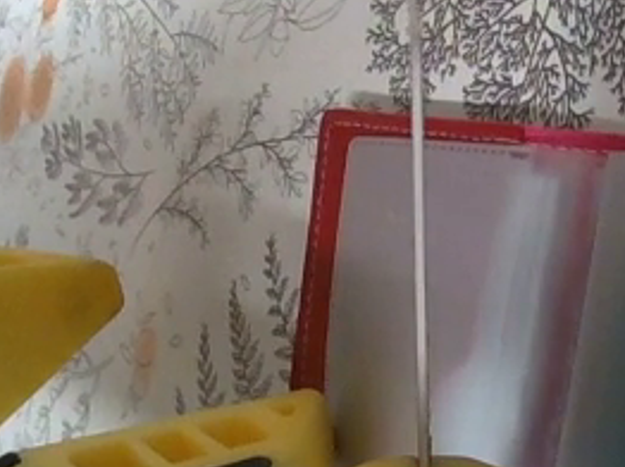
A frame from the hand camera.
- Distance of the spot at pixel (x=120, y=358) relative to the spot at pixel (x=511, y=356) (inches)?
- 6.7 inches
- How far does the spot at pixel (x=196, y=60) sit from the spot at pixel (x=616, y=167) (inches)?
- 6.4 inches
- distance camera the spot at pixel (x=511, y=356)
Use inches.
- 6.1 inches
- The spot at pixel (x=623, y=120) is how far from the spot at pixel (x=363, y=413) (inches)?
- 3.0 inches
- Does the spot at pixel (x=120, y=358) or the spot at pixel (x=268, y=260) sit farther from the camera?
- The spot at pixel (x=120, y=358)
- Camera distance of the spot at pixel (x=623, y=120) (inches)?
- 5.7 inches
